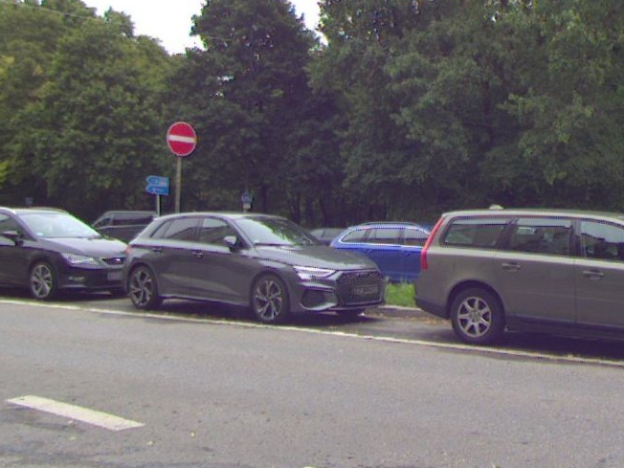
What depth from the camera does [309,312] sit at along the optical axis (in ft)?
40.5

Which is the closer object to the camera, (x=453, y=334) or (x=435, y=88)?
(x=453, y=334)

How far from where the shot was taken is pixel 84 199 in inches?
2837

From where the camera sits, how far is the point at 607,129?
45.2m

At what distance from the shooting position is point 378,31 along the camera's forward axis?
47.8 meters

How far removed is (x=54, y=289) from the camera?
15565 millimetres

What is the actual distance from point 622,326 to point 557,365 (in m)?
1.34

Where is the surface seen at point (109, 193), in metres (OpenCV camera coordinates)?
(-15.76, -3.04, 75.13)

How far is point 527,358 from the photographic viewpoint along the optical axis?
29.5 feet

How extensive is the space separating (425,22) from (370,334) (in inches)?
1418

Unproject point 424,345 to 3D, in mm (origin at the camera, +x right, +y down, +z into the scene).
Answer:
(1178, 1117, 9749)

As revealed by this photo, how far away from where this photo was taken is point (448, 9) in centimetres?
4750

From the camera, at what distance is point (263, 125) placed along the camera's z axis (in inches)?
2125

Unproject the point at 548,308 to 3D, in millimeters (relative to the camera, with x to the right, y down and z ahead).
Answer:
(2547, 766, 9968)

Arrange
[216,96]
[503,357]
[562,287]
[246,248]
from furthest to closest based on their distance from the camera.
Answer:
[216,96] → [246,248] → [562,287] → [503,357]

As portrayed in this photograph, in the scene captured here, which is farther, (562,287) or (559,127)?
(559,127)

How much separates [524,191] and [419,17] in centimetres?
1005

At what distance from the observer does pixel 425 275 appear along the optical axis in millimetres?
10972

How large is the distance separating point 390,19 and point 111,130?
62.5 ft

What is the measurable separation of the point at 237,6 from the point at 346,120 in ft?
29.3

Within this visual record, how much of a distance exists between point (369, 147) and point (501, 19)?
9450 millimetres

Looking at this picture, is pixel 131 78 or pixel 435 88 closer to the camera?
pixel 435 88

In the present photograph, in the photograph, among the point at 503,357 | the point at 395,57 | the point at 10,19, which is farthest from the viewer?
the point at 10,19
